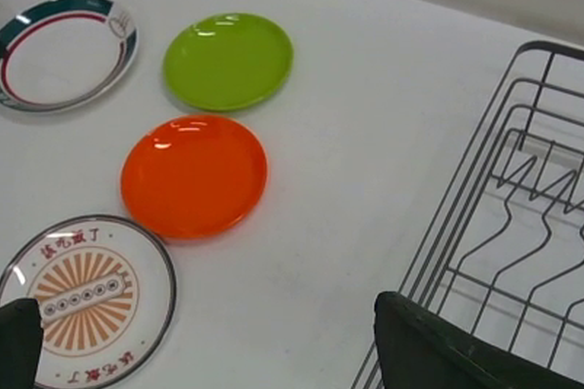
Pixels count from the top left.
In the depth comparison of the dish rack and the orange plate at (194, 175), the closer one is the dish rack.
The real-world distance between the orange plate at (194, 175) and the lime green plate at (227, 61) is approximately 16.1cm.
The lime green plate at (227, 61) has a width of 15.1cm.
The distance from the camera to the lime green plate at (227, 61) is 66.7cm.
